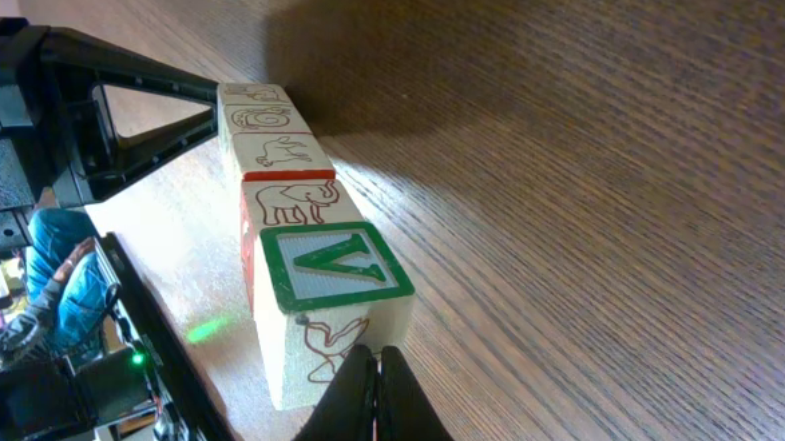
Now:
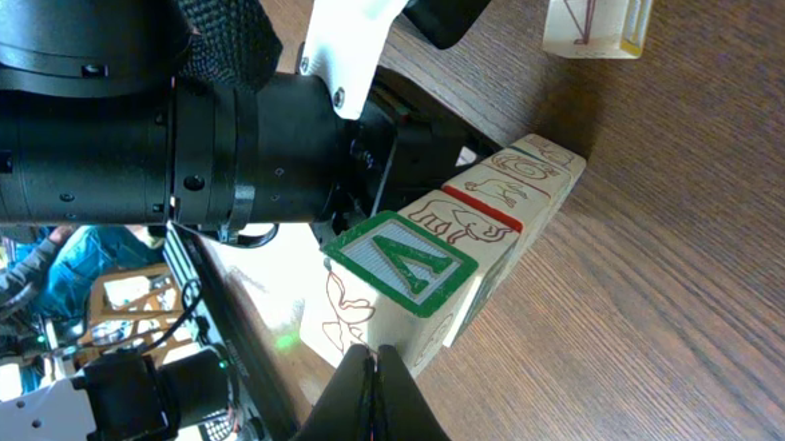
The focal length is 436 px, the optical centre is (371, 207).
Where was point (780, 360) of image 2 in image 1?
[421, 243]
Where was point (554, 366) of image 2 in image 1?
hidden
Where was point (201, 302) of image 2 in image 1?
[119, 303]
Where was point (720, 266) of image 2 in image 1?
[371, 165]
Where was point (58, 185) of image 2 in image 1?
out of view
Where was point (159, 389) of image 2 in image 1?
[74, 388]
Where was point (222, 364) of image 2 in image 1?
[138, 358]
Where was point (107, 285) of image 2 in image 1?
hidden
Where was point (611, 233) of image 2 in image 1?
hidden
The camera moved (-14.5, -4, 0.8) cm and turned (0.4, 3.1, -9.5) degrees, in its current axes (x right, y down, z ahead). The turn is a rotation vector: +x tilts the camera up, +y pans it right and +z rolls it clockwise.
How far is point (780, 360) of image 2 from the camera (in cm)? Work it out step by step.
Match in image 1: (421, 243)
Lens distortion: small
Without the rotation = (421, 243) rotated by (-0.4, -3.1, 9.5) degrees = (391, 252)
Shift in x = 391 - 780 = -389 px
Pixels from centre = 391 - 371 = 20 px
Depth = (focal length * move right - pixels from centre * move ahead) / shift = (436 * (-14.5) - 20 * 0.8) / (-389) = (-6322 - 16) / (-389) = -6338 / (-389) = 16.3 cm
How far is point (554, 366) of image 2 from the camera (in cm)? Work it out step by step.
Match in image 1: hidden, so can't triangulate
Estimated depth: about 22.4 cm
